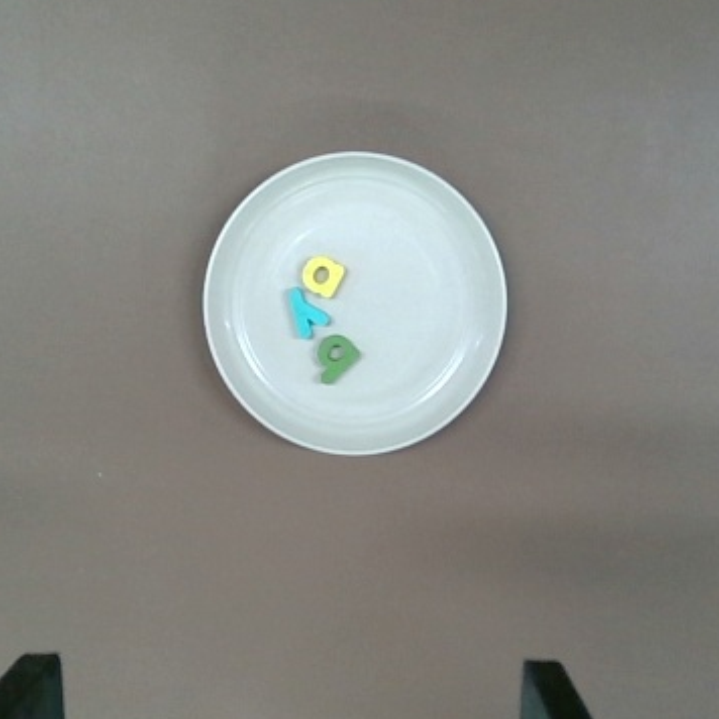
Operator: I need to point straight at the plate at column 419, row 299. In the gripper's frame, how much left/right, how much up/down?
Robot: 2.4 in right, 3.1 in up
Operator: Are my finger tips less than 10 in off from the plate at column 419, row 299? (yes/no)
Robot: no
